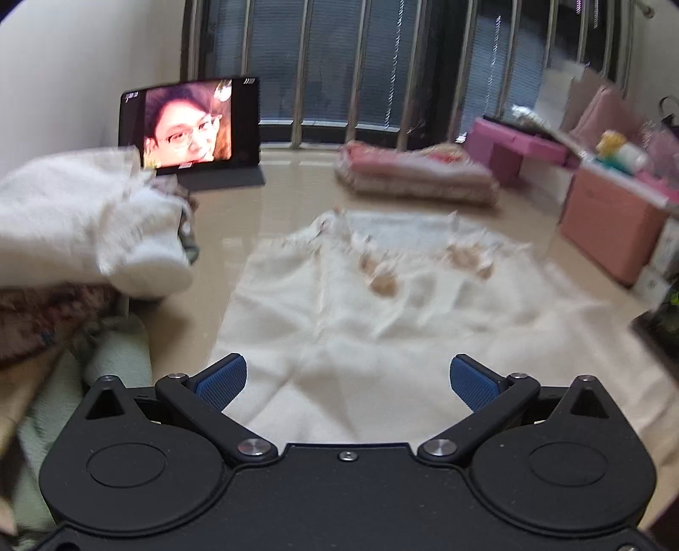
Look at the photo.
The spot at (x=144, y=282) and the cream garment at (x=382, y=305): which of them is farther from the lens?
cream garment at (x=382, y=305)

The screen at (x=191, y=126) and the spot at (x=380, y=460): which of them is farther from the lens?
screen at (x=191, y=126)

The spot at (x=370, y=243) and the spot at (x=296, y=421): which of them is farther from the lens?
spot at (x=370, y=243)

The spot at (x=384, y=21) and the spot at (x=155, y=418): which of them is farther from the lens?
spot at (x=384, y=21)

